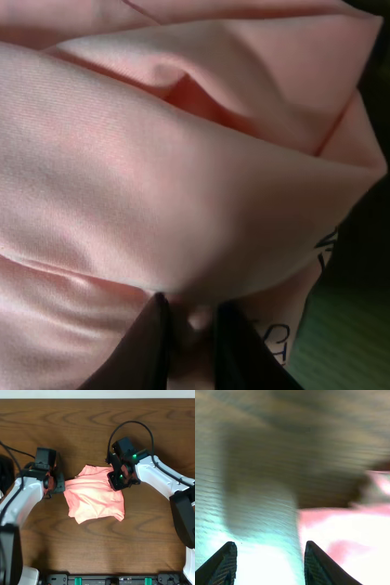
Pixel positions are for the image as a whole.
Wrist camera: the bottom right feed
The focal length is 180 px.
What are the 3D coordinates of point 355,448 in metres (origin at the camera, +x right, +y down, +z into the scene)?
(0.047, -0.029, 0.140)

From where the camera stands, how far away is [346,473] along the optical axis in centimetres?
14.1

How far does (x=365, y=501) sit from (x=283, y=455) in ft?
0.245

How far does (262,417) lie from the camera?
124 mm

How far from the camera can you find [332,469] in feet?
0.455

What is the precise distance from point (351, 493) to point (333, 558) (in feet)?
0.178

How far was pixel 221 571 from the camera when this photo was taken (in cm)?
6.6

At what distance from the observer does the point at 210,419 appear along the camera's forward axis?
11.7 centimetres

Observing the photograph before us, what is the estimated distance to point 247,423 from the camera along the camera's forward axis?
0.402ft

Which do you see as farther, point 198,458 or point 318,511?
point 318,511

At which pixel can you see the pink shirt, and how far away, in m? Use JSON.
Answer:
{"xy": [385, 541], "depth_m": 0.153}

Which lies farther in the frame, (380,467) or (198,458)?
(380,467)

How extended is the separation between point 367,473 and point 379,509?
0.030 m

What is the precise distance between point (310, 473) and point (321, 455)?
0.049 ft

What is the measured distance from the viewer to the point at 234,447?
0.123 m

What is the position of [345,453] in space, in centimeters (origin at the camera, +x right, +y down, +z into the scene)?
(3.9, -2.6, 13.9)

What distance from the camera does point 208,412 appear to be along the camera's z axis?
0.116m
